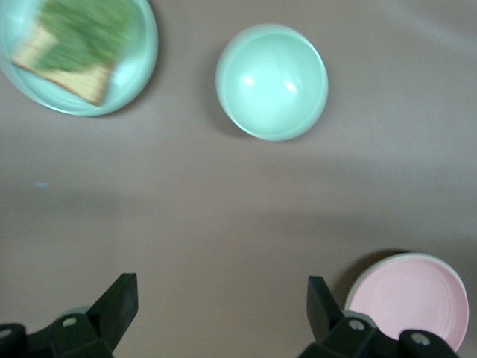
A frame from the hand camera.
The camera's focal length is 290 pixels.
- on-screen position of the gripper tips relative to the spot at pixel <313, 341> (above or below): above
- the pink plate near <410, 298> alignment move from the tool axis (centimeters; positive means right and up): (+28.1, -14.9)
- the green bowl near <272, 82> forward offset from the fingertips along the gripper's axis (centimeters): 25.3
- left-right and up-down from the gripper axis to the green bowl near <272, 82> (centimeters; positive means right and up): (+5.4, +17.9)
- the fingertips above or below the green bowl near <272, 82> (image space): below
